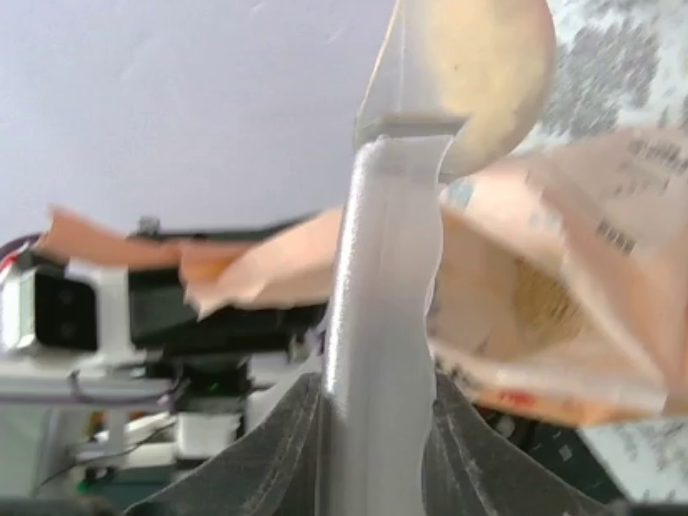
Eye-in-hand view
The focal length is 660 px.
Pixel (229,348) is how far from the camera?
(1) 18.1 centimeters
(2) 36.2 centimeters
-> (2) 36.2 centimeters
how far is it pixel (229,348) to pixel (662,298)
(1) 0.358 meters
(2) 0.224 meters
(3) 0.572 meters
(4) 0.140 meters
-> (2) 0.224 meters
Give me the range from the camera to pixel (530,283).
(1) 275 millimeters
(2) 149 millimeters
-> (1) 275 millimeters
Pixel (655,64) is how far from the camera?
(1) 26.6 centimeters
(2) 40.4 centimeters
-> (2) 40.4 centimeters
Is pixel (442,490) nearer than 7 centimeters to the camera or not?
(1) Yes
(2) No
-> (2) No
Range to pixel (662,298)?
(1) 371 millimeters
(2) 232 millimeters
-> (2) 232 millimeters
